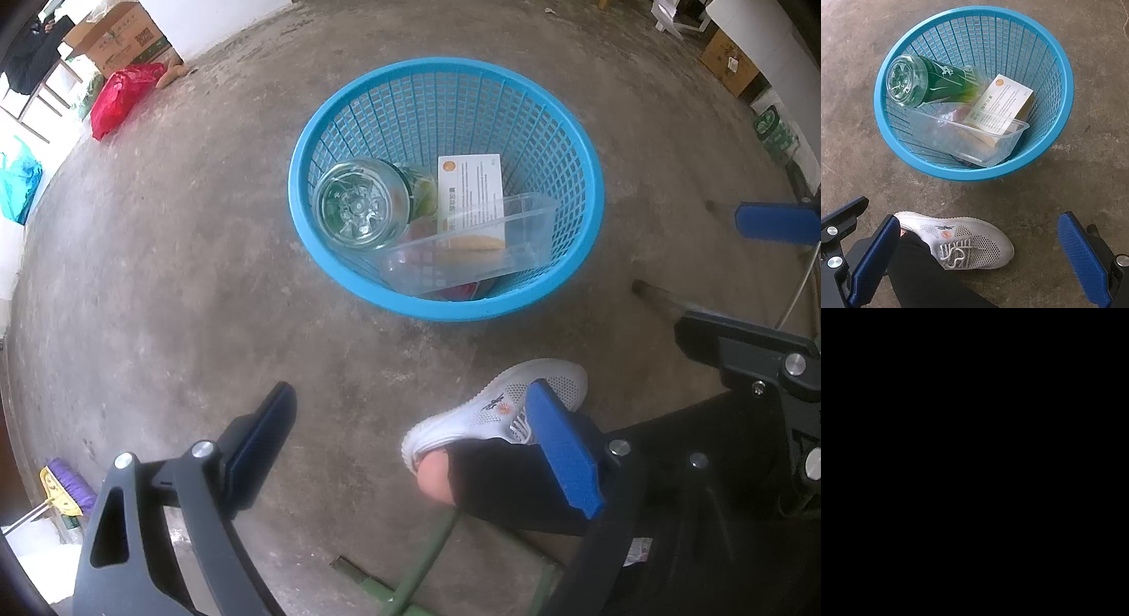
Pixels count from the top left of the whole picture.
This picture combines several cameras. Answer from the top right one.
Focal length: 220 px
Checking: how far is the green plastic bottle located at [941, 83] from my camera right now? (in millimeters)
Approximately 259 millimeters
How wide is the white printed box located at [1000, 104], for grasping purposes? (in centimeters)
Approximately 8.1 centimeters
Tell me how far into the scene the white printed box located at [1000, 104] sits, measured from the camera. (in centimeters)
Approximately 33.5 centimeters
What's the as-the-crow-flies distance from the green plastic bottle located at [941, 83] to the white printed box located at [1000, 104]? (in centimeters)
Approximately 11.0 centimeters
